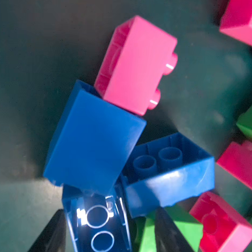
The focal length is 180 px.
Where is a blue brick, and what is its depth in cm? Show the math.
Pixel: (99, 228)
Edge pixels: (67, 221), (127, 221)
Size in the image = 127 - 67 = 60 px
Actual size ≈ 3.0 cm
Depth = focal length × actual size / size in the image = 180 × 3.0 / 60 = 9.0 cm
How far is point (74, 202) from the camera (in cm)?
8.8
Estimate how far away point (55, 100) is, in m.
0.098
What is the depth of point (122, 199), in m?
0.093
